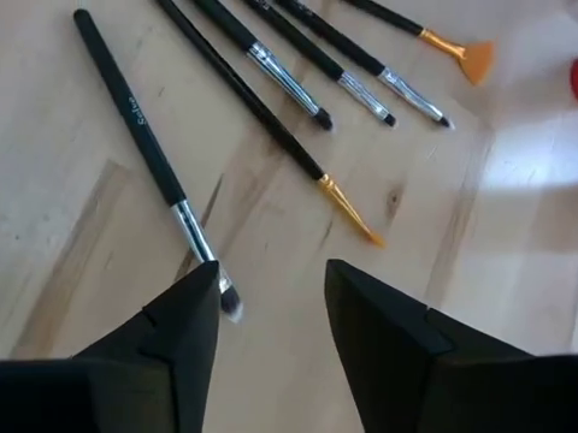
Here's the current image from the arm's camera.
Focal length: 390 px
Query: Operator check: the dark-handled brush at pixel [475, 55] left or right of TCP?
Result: Easy: right.
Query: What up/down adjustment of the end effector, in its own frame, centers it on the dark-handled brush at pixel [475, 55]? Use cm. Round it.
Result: Move the gripper 6 centimetres up.
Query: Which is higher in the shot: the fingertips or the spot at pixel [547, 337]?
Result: The fingertips are higher in the shot.
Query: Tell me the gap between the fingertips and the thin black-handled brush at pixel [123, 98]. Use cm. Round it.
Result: Roughly 10 centimetres.
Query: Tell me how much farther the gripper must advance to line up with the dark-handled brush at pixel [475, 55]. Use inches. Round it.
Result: 5 inches ahead.
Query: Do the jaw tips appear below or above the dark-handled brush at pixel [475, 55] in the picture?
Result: In the picture, the jaw tips are below the dark-handled brush at pixel [475, 55].
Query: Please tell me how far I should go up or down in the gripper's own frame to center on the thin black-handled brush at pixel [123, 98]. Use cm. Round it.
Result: Go 4 centimetres up.
